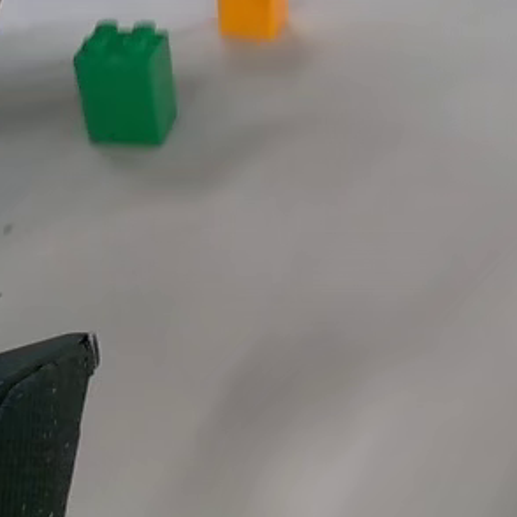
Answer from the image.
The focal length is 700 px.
measured depth of the green cube (centimetres): 26.7
the green cube width estimate (centimetres): 3.8
